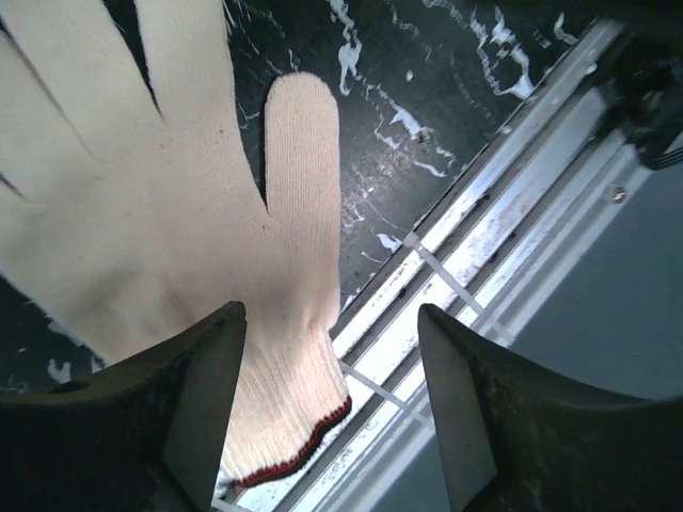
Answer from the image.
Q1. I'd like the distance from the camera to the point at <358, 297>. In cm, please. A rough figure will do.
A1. 21 cm

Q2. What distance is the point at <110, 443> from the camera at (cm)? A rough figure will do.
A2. 6 cm

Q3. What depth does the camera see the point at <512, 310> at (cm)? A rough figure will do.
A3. 24 cm

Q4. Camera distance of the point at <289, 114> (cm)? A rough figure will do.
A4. 18 cm

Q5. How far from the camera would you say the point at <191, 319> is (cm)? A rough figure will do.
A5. 17 cm

